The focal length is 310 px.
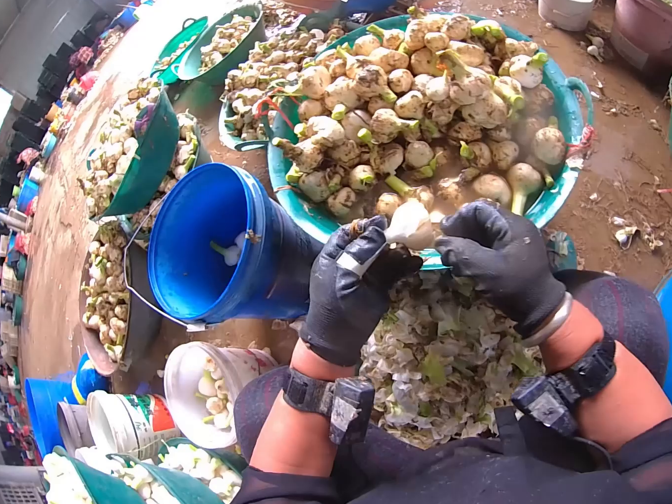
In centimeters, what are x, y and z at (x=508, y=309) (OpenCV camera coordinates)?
(13.0, 4.6, 20.4)

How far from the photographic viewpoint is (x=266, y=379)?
0.390 m

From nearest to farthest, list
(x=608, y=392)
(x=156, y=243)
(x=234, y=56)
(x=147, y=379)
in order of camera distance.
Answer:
(x=608, y=392), (x=156, y=243), (x=147, y=379), (x=234, y=56)

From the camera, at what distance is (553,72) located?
36.8 centimetres

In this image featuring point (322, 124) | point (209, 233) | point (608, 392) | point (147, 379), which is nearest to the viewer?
point (608, 392)

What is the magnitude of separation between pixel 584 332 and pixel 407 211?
19.3cm

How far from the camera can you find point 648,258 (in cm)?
51.1

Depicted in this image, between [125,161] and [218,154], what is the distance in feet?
1.611

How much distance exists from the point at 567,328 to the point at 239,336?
2.975 feet

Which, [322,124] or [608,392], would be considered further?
[322,124]

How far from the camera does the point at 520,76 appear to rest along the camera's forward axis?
0.367 meters

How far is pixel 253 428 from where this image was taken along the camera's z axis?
322mm

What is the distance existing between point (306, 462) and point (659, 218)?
3.622 ft

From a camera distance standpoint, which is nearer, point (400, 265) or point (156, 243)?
point (400, 265)

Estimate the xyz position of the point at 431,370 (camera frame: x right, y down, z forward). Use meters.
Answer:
(0.167, 0.217, 0.505)

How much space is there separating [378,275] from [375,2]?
1104 mm

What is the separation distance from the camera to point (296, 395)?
266mm

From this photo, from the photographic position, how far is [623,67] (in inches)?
26.22

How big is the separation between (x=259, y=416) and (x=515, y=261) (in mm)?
330

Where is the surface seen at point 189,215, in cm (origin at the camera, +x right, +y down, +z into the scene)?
(-36.5, -8.5, 68.9)

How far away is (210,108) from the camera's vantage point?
138.2 cm

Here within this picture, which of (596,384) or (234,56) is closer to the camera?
(596,384)

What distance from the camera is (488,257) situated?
8.40 inches
